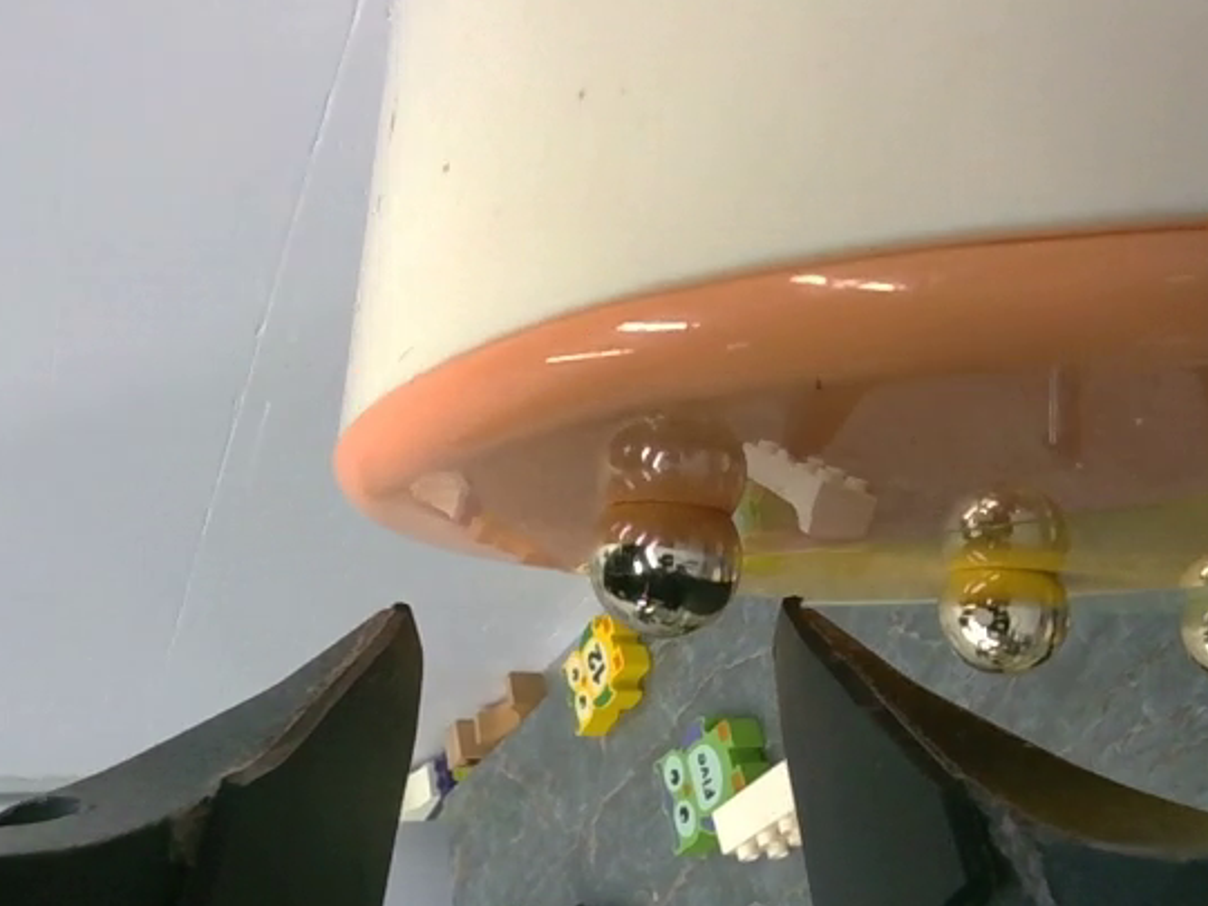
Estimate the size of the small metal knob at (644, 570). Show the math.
Real size ≈ 2.2 cm
Endpoints: (589, 570), (739, 570)
Size in the image = 739 − 589 = 150 px
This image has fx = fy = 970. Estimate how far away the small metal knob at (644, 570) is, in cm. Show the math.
Distance = focal length × real size ÷ size in the image = 970 × 2.2 ÷ 150 = 14.2 cm
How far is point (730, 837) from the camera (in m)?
0.41
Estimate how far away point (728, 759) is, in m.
0.44
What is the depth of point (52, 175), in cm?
30.4
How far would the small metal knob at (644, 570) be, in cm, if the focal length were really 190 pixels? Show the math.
Distance = focal length × real size ÷ size in the image = 190 × 2.2 ÷ 150 = 2.8 cm
